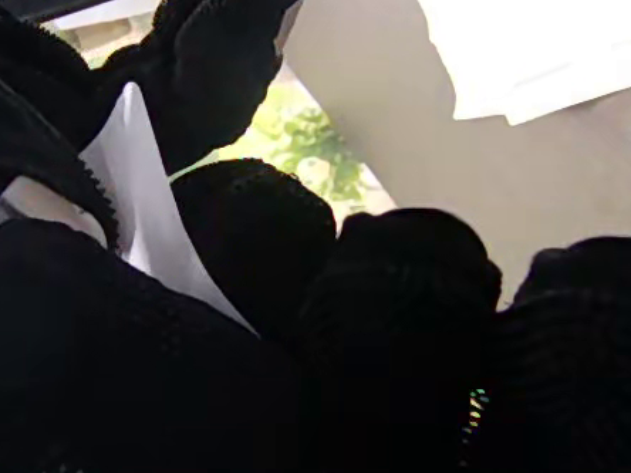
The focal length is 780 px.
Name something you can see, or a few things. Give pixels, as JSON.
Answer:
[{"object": "label", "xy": [141, 200]}]

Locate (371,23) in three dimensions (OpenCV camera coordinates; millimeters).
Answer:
(38, -147, 542)

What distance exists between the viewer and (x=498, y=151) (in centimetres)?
44.1

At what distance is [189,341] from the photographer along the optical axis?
78mm

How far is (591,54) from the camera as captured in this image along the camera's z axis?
30.2cm

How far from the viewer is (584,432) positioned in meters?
0.08

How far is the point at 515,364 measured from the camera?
0.08 metres

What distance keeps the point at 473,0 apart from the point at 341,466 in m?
0.28

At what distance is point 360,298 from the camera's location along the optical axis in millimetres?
82

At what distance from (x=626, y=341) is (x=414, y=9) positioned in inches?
16.20

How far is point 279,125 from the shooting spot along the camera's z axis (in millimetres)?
774

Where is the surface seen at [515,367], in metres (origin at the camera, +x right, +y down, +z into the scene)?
(0.020, 0.013, 0.080)

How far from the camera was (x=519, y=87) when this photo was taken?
0.33 m
